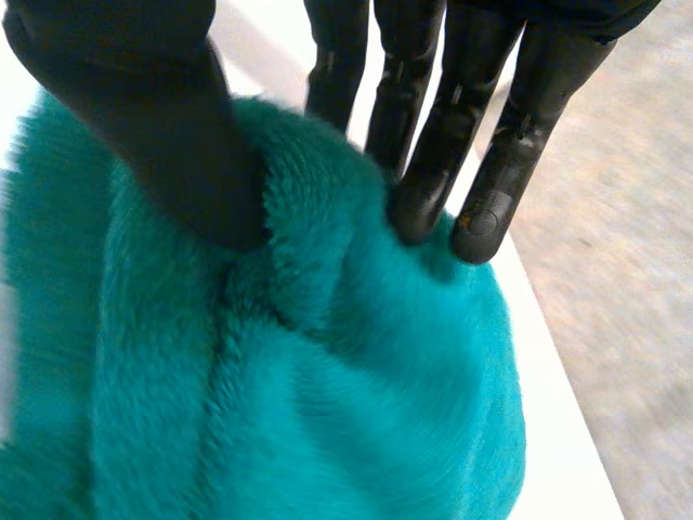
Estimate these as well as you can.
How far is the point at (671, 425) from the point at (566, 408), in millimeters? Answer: 114 mm
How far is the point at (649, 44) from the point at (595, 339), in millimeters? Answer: 471 mm
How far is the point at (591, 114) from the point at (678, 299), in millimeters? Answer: 324 mm
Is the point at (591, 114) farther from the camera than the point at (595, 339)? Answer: yes
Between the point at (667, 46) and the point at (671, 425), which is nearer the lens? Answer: the point at (671, 425)
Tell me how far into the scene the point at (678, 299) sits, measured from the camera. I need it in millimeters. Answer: 536 mm
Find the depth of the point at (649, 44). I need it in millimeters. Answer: 662 mm
